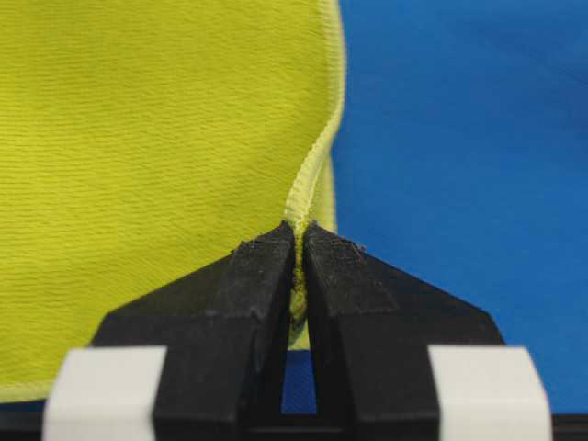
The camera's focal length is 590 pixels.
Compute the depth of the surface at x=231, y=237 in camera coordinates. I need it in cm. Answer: ~18.2 cm
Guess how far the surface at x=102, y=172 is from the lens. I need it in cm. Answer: ~17.9 cm
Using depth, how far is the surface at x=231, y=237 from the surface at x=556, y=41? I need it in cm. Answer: ~14.9 cm
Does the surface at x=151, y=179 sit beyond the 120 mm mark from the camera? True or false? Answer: true
